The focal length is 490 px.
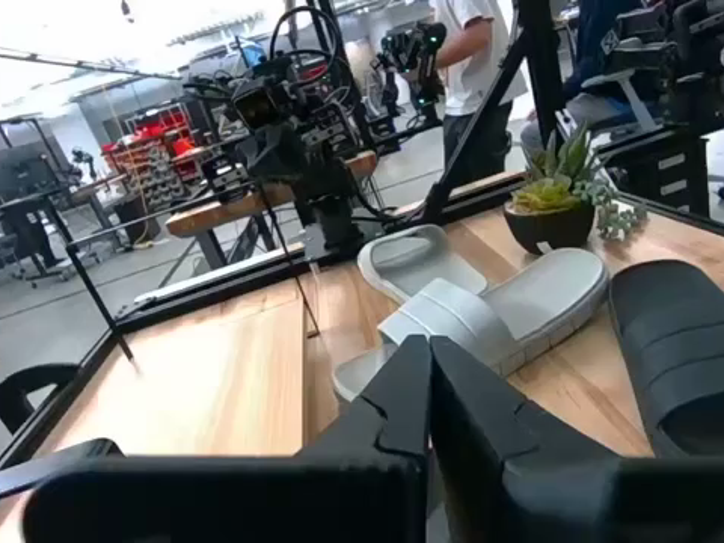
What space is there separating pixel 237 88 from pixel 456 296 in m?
0.392

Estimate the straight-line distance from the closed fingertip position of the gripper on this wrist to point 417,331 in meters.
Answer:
0.278

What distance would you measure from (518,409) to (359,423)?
0.023m

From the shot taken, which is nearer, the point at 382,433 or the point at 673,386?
the point at 382,433

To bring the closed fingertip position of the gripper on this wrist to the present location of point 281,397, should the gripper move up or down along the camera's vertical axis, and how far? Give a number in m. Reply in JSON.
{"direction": "down", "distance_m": 0.075}

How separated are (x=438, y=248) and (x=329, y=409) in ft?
0.889

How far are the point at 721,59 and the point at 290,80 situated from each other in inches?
26.11

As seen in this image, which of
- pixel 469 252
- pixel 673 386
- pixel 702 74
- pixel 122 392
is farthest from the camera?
pixel 702 74

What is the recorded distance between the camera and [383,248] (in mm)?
628

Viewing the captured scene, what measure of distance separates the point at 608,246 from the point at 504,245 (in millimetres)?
133

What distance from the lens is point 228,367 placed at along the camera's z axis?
1.478 ft

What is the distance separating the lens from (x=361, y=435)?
0.062 meters

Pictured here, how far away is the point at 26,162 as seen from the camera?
4478mm

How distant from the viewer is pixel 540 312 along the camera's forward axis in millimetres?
403

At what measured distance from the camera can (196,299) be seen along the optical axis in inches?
30.95

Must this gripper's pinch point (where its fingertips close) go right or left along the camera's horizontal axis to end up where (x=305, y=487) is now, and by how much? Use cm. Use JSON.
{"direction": "left", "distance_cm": 2.1}

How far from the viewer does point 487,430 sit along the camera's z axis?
63mm

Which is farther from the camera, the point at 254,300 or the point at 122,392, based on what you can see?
the point at 254,300

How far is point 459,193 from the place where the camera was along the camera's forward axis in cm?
80.7

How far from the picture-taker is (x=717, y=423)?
241mm

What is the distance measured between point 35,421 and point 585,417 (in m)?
0.566

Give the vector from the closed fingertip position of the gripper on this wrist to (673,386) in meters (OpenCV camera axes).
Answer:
(0.153, 0.043, 0.145)

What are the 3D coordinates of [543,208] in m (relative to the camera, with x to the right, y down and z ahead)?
(0.197, -0.068, 0.517)

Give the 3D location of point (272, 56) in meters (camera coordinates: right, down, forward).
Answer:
(-0.108, -0.260, 0.600)

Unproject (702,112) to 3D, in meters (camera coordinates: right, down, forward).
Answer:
(0.555, -0.260, 0.760)

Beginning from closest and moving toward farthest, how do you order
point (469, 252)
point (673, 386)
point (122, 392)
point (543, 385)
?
point (673, 386) → point (543, 385) → point (122, 392) → point (469, 252)

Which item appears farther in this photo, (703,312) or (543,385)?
(543,385)
